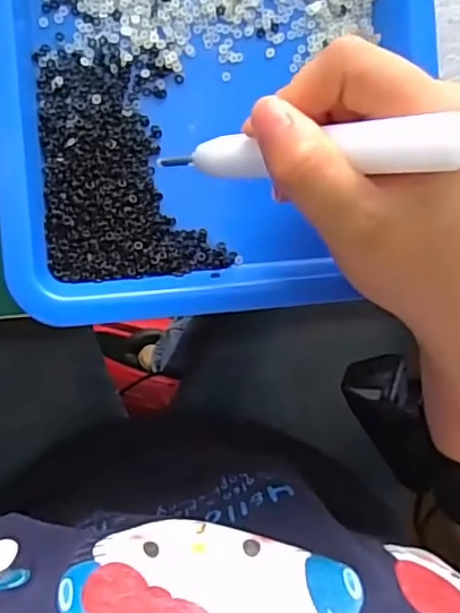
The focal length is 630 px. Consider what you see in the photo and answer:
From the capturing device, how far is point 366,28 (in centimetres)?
26.9

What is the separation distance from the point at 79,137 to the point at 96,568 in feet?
0.52

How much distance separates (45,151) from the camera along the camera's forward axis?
24.3 centimetres

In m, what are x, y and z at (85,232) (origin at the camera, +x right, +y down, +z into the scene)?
(-0.059, -0.030, 0.247)

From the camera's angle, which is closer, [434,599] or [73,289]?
[434,599]

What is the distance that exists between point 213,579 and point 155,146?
0.16 meters

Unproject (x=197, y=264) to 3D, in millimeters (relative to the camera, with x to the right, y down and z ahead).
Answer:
(-14, -18, 261)

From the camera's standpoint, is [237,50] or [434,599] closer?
[434,599]

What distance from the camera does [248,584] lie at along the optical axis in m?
0.22

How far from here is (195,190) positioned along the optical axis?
0.26 m

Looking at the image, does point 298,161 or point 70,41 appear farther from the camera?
point 70,41

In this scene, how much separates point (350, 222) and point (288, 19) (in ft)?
0.39

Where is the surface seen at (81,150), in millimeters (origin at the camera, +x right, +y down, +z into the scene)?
(-60, -63, 246)

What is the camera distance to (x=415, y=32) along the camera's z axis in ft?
0.84

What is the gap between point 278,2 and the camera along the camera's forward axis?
0.26 meters

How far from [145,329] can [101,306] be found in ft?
2.02

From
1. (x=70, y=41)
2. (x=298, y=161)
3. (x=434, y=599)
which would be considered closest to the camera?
(x=298, y=161)

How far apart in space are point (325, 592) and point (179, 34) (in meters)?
0.21

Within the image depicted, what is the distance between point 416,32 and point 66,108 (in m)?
0.14

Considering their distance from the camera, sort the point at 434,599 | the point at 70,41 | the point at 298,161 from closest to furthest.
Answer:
the point at 298,161 → the point at 434,599 → the point at 70,41

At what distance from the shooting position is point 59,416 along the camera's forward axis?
1.487ft

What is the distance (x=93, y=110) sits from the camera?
0.25 meters

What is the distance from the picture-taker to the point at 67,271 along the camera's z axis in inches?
9.72
